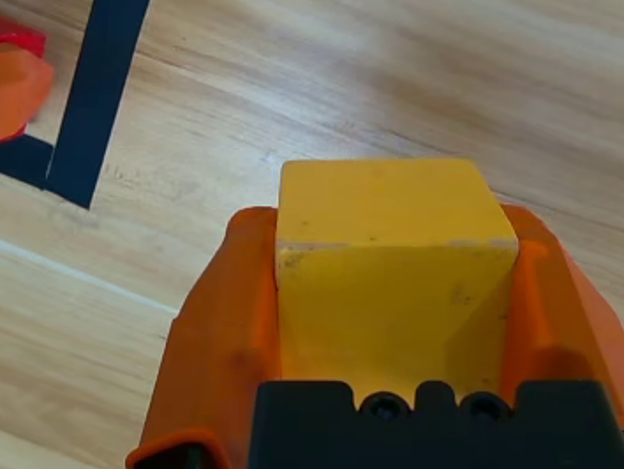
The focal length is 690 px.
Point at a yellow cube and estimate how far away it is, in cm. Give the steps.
Position in the image: (397, 249)
Edges: (277, 282), (510, 278)
Size in the image = √((510 − 277)² + (282 − 278)²) = 233 px
True size ≈ 4.2 cm
Distance from the camera = focal length × true size / size in the image = 690 × 4.2 / 233 = 12.4 cm
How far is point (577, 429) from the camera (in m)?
0.077
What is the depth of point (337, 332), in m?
0.128
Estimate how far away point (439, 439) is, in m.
0.075
